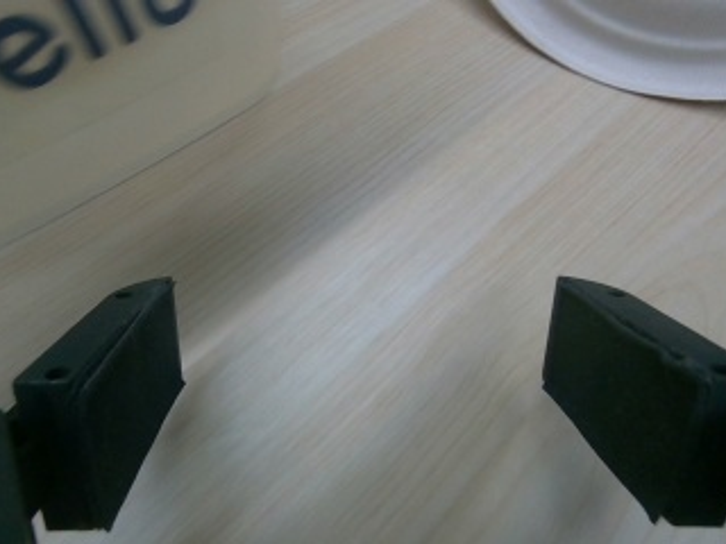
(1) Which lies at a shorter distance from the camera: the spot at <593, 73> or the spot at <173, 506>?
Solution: Comparing how far the spot at <593, 73> and the spot at <173, 506> are from the camera, the nearer is the spot at <173, 506>.
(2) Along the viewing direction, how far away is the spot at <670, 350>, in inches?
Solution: Relative to the camera, the spot at <670, 350> sits at a depth of 2.7 inches.
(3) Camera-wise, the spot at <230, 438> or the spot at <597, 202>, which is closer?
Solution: Comparing the spot at <230, 438> with the spot at <597, 202>, the nearer to the camera is the spot at <230, 438>.
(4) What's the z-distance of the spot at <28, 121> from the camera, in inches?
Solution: The estimated depth of the spot at <28, 121> from the camera is 3.9 inches.
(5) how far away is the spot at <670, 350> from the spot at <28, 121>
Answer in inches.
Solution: The distance separating the spot at <28, 121> and the spot at <670, 350> is roughly 4.9 inches.
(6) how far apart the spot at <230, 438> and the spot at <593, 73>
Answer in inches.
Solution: The distance of the spot at <230, 438> from the spot at <593, 73> is about 6.7 inches.
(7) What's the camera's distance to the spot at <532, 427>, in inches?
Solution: Looking through the camera, the spot at <532, 427> is about 4.6 inches away.
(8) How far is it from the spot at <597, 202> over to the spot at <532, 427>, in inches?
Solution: The spot at <532, 427> lies at a distance from the spot at <597, 202> of about 2.9 inches.
